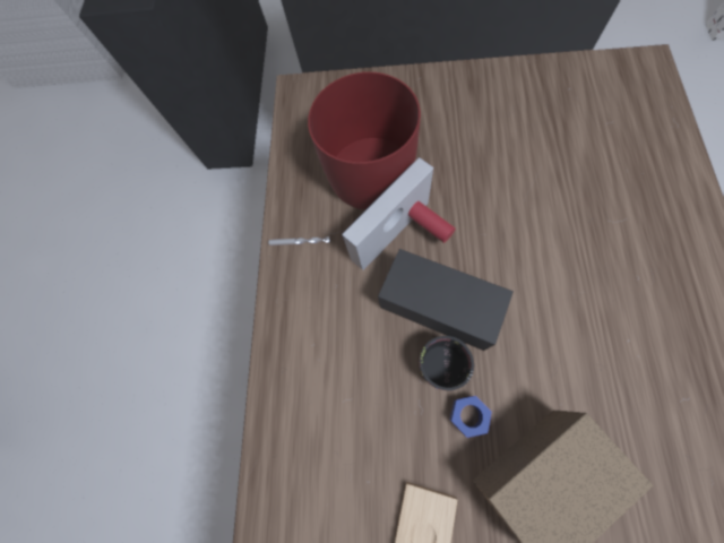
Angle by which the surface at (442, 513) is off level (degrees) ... 0
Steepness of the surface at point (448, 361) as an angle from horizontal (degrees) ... 0
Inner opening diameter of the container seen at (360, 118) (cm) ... 12.7
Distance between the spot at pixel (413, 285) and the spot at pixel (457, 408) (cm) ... 14.4
